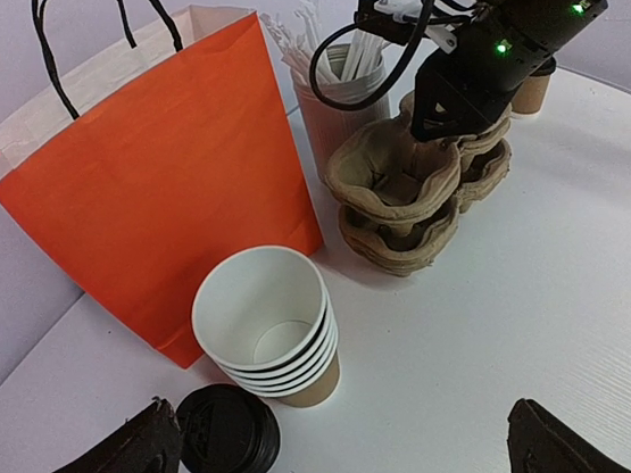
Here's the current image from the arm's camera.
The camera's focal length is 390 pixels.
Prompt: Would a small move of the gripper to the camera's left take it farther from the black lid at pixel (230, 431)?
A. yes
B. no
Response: B. no

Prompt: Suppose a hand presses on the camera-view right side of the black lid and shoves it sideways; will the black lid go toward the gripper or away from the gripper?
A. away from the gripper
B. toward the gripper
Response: A. away from the gripper

